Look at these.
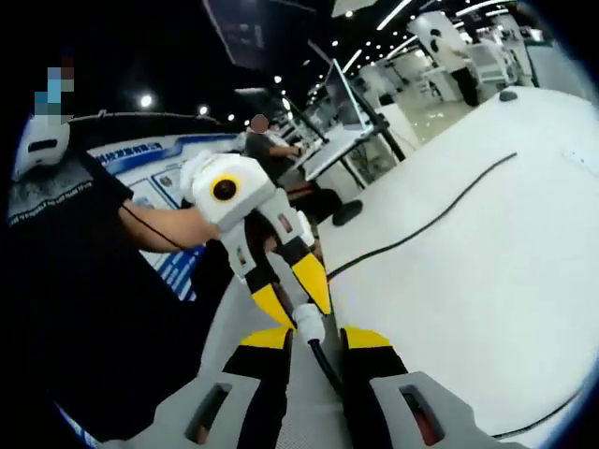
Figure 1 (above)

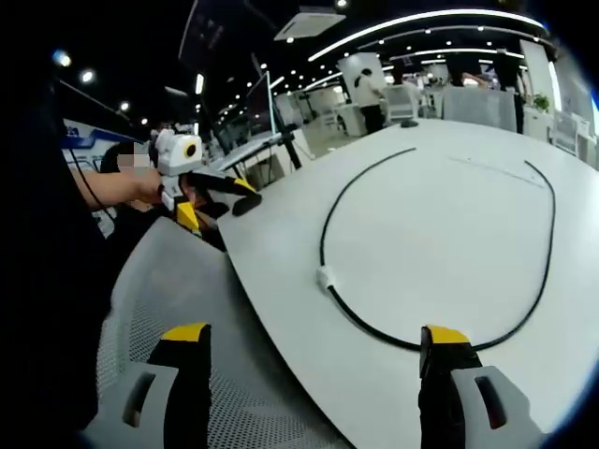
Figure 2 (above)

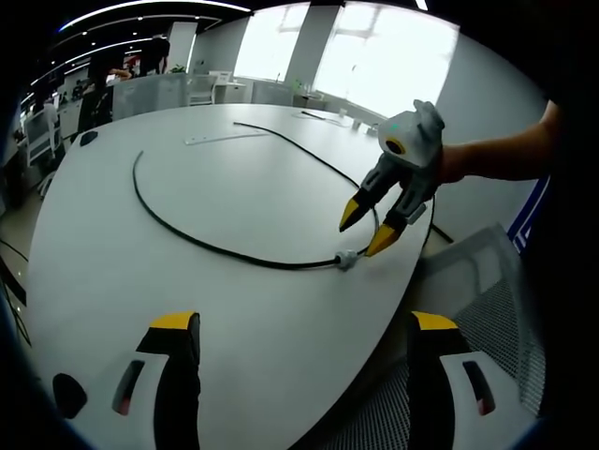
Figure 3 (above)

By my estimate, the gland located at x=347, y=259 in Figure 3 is 0.26 m from the camera.
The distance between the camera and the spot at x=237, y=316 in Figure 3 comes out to 0.18 m.
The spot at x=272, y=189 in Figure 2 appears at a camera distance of 0.63 m.
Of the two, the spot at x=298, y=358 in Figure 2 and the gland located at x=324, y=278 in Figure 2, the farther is the gland located at x=324, y=278 in Figure 2.
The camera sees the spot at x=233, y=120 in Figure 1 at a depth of 3.42 m.
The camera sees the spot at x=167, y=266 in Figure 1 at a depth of 1.30 m.
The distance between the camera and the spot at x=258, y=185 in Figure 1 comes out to 0.15 m.
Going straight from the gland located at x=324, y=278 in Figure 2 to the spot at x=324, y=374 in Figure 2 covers 0.12 m.
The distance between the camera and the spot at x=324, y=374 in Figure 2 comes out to 0.16 m.
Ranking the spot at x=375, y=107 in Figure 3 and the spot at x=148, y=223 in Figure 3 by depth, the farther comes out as the spot at x=375, y=107 in Figure 3.
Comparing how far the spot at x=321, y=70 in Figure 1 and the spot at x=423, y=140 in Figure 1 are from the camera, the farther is the spot at x=321, y=70 in Figure 1.
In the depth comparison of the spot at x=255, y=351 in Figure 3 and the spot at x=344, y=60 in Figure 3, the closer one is the spot at x=255, y=351 in Figure 3.
